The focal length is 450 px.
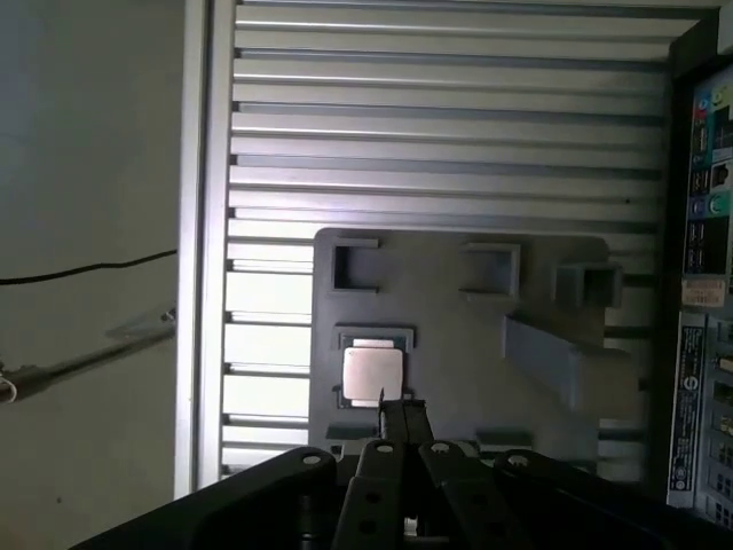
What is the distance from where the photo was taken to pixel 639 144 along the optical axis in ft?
1.098

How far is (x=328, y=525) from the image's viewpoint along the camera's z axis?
10.7 cm

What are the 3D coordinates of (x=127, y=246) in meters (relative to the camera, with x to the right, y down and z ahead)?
(-0.634, -0.089, 1.189)

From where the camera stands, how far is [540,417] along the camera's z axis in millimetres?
338

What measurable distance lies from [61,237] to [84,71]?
0.440 metres

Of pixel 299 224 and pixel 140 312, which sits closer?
pixel 299 224

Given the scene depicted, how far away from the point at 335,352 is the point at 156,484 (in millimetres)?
1153

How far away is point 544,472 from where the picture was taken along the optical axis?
0.106 metres

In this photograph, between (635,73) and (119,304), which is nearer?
(635,73)

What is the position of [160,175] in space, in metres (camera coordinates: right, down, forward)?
(-0.542, -0.275, 1.181)

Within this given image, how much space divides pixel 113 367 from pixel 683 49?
1.325 metres

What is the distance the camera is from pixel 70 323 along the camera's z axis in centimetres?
119.9

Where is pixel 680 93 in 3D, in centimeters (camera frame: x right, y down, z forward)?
(21.9, -13.1, 31.2)

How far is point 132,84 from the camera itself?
117.3cm

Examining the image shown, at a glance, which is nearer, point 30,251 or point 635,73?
point 635,73

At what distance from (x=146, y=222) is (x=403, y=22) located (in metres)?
1.048

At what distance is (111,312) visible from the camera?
119.6 centimetres

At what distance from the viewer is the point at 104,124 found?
1.178 metres

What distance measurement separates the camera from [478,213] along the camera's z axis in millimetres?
340

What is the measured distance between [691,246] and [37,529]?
163.5cm

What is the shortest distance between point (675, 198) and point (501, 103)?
140 mm
